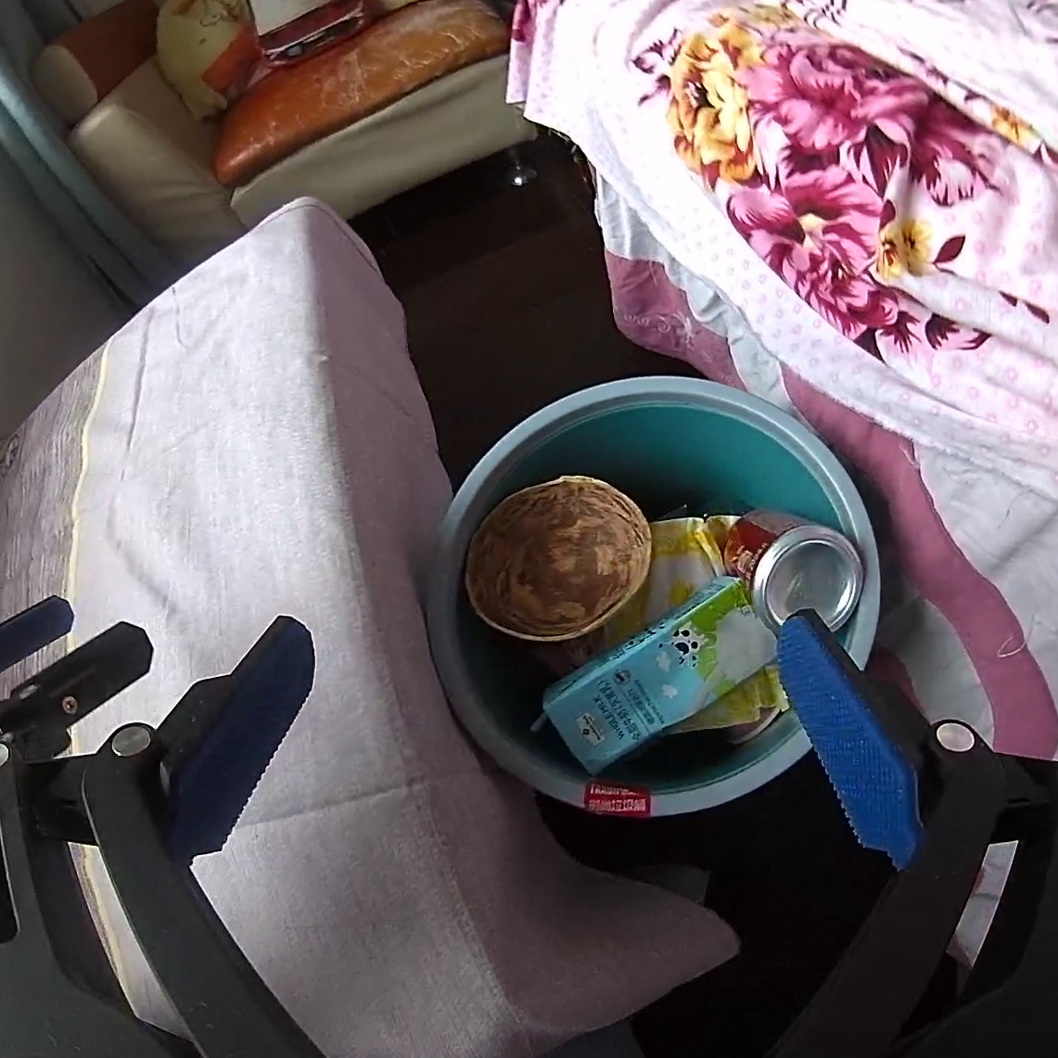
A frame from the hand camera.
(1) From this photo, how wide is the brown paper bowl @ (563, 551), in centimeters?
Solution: 10.6 centimeters
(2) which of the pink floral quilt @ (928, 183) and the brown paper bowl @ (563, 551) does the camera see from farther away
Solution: the brown paper bowl
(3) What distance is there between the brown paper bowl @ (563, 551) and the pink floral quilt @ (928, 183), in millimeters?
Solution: 286 millimeters
